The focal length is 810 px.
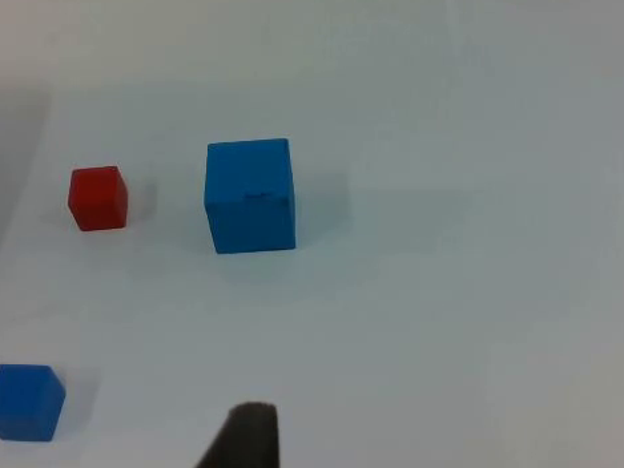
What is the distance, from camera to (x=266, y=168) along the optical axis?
1.565ft

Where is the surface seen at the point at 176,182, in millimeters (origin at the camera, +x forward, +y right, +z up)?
(544, -91, 34)

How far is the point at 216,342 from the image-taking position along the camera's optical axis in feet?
1.51

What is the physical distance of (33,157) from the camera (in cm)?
56.9

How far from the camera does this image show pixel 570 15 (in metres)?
0.64

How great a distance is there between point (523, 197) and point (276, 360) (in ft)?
0.63

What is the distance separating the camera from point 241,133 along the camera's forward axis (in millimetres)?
572

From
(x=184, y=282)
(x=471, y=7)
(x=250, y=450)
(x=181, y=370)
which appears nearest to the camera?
(x=250, y=450)

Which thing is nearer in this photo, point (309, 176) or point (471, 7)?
point (309, 176)

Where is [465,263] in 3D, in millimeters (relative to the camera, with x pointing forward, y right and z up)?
(485, 91, -18)

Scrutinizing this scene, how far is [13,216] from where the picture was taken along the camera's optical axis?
20.99 inches

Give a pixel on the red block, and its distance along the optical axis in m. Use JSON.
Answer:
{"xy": [99, 197], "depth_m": 0.501}

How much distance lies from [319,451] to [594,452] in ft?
0.45

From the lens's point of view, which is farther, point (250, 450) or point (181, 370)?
point (181, 370)

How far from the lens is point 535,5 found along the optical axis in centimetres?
64.8

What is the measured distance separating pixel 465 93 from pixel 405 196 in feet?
0.36

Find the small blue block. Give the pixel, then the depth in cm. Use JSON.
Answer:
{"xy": [23, 402], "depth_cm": 41.2}

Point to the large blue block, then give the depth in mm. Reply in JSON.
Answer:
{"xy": [249, 196], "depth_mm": 464}

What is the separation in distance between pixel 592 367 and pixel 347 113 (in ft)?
0.81

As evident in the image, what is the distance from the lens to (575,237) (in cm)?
49.3
